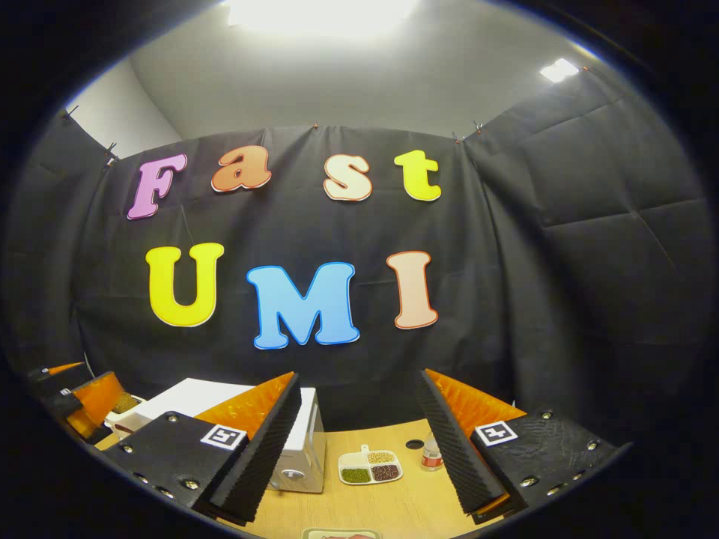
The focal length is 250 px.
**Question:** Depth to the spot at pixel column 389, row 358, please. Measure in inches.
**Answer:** 30.1 in

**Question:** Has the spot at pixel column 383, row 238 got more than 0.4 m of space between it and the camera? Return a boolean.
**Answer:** true

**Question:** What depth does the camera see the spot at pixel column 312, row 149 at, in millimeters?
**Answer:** 843 mm

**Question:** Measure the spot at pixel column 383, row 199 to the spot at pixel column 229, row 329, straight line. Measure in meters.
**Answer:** 0.751 m

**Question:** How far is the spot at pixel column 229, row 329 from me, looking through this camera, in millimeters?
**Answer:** 686 mm

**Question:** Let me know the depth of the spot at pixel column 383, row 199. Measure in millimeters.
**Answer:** 853 mm

